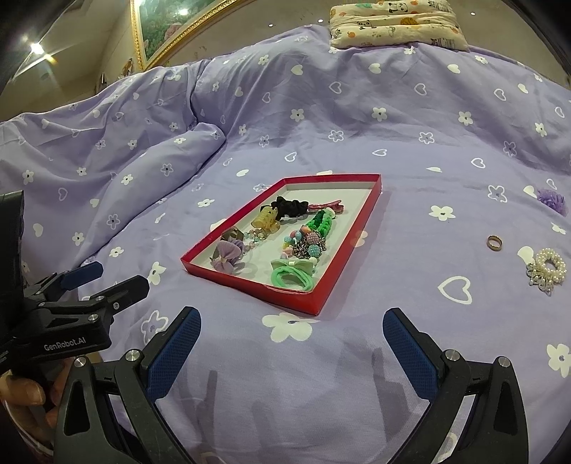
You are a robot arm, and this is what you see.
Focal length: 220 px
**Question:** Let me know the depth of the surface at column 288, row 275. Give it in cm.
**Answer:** Around 22.2 centimetres.

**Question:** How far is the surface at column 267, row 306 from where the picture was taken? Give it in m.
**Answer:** Close to 0.186 metres.

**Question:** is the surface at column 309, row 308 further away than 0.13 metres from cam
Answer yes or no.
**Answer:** yes

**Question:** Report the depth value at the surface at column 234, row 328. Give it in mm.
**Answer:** The surface at column 234, row 328 sits about 161 millimetres away.

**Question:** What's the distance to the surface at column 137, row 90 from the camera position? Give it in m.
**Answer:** Maybe 0.586 metres.

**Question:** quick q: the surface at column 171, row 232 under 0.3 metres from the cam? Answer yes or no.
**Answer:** no

